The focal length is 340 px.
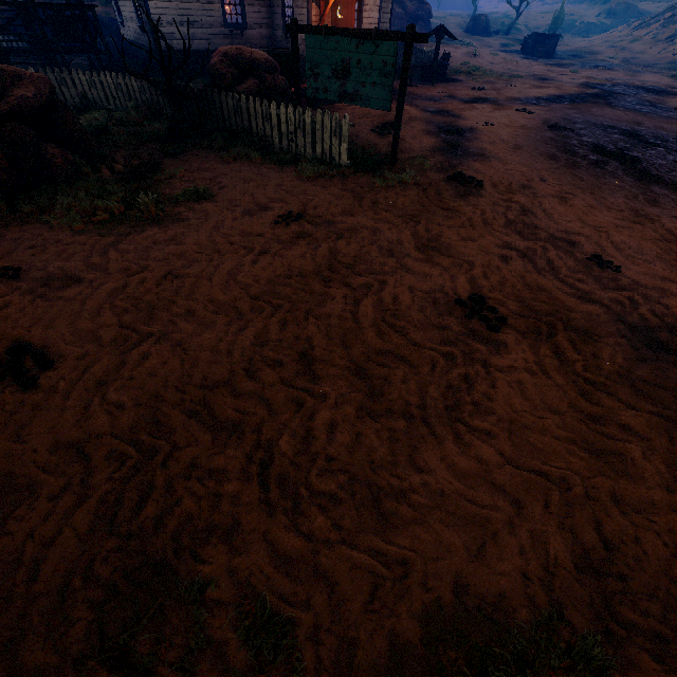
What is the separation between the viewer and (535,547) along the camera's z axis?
223 centimetres

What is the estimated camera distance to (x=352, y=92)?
24.8 feet

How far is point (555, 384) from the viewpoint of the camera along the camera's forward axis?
3232 mm

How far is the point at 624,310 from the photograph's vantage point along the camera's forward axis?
13.5 ft

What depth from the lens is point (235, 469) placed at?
8.30ft

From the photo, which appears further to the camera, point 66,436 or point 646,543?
point 66,436

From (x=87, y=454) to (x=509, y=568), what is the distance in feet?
10.1

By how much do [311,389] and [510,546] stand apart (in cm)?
185

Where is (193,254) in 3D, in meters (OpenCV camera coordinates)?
(-2.02, -1.17, 4.71)

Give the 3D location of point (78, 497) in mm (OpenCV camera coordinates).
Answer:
(-1812, 1111, 2361)

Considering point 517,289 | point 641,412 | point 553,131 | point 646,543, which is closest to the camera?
point 646,543

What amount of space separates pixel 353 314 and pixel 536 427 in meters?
2.09

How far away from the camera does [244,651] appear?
1.82 meters

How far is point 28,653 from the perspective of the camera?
1774mm

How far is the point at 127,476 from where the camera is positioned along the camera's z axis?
8.11 ft

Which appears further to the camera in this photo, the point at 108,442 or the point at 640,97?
the point at 640,97

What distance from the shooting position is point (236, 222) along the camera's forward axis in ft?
17.8

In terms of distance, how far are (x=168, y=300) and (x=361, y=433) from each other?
9.06 feet

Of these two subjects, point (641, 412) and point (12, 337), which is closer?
point (641, 412)

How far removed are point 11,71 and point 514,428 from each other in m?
9.73

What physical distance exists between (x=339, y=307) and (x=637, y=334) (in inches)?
132

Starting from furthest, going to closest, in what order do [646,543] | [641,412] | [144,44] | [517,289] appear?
[144,44] → [517,289] → [641,412] → [646,543]

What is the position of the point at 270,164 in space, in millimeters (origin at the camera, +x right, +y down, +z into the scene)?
(-1532, -3908, 7602)
